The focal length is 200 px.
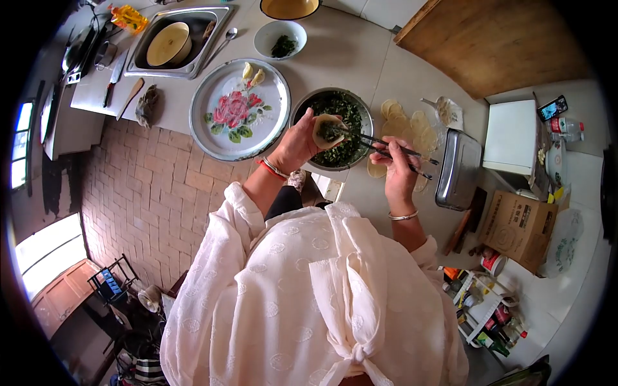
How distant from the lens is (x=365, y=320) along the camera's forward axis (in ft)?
0.479

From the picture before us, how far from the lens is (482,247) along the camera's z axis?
0.685 m

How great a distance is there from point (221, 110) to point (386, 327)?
637 millimetres

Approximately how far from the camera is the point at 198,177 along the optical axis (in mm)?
1263

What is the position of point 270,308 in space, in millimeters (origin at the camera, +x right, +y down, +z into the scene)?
(-43, 111, 166)

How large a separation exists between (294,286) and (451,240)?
2.480 feet

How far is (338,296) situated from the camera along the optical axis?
0.179m

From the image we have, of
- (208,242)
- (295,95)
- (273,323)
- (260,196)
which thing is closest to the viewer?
(273,323)

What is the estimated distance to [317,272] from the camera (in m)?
0.207

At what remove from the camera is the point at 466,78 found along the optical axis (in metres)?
0.497

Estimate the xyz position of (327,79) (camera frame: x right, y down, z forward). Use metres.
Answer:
(0.037, -0.349, 0.527)

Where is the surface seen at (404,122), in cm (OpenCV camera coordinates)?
(28.6, -22.9, 56.1)

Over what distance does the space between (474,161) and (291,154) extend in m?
0.673

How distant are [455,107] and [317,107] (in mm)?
526

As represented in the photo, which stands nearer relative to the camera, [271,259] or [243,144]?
[271,259]

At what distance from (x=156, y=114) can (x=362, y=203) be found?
0.771 meters

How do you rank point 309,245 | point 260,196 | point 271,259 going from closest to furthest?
point 271,259 < point 309,245 < point 260,196

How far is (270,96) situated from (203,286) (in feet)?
1.687

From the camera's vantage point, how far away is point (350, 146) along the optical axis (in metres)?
0.537

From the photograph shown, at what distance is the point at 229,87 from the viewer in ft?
1.642

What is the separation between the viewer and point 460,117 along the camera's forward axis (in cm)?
56.8

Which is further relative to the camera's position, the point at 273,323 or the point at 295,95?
the point at 295,95

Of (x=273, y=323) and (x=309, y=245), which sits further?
(x=309, y=245)
